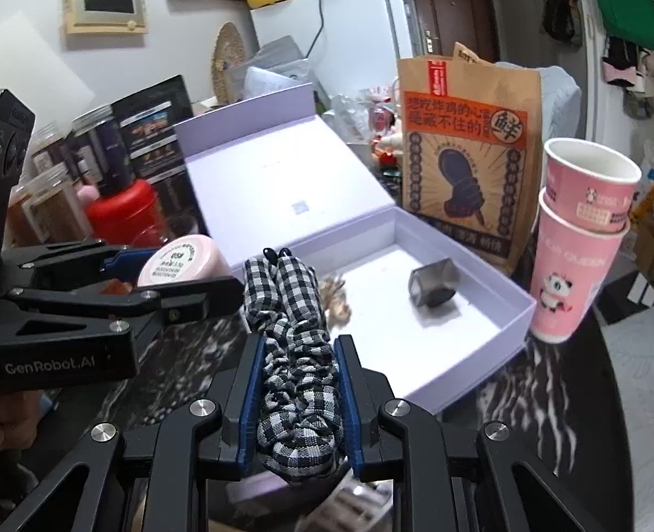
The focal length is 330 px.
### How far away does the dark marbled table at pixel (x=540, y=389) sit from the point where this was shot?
Around 23.9 cm.

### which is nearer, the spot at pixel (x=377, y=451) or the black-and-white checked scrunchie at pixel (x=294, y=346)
The spot at pixel (x=377, y=451).

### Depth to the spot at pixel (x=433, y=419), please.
Around 7.6 cm.

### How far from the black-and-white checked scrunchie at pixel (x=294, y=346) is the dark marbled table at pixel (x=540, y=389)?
Around 25.2 cm.

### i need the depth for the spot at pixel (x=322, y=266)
Around 40.6 cm.

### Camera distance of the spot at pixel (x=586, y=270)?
Around 20.7 cm.

